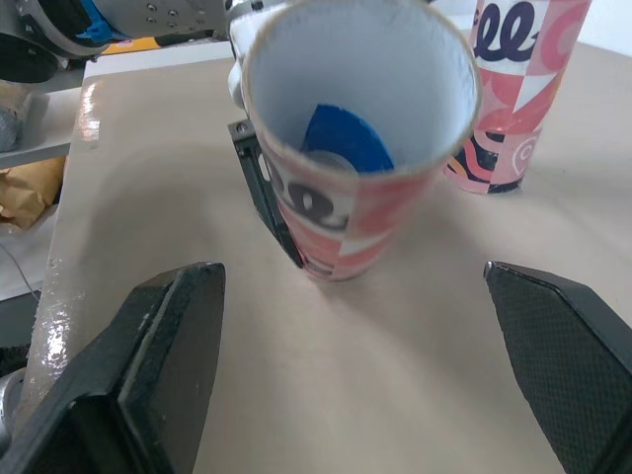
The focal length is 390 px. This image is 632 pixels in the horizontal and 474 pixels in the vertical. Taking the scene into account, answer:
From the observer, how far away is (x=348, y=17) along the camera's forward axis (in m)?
0.131

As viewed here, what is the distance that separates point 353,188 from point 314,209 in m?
0.023

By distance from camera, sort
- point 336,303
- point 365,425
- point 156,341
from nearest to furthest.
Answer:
point 156,341, point 365,425, point 336,303

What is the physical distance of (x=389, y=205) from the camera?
127mm

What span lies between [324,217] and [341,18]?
6.8cm

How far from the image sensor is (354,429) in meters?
0.171

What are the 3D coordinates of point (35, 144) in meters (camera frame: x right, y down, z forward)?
(-0.606, -0.201, 0.822)

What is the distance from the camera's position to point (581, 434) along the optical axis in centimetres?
6.6

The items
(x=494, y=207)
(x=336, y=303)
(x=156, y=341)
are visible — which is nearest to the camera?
(x=156, y=341)

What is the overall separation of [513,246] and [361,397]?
156 mm

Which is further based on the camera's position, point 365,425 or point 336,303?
point 336,303

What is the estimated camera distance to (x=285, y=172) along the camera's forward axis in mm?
118

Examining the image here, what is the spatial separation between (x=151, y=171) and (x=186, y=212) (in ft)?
0.249

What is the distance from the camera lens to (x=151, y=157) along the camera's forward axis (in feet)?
1.168

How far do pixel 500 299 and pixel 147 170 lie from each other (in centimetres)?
32.1

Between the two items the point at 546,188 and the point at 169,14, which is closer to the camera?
the point at 169,14

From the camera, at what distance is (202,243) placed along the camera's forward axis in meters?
0.266

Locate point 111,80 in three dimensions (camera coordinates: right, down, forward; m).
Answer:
(-0.270, -0.207, 0.502)

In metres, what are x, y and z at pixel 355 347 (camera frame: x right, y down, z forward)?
(0.020, 0.057, 0.203)

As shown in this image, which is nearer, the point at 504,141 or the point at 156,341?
the point at 156,341

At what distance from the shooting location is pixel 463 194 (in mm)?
312

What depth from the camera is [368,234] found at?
0.151 metres

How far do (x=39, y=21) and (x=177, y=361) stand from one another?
29.3 centimetres
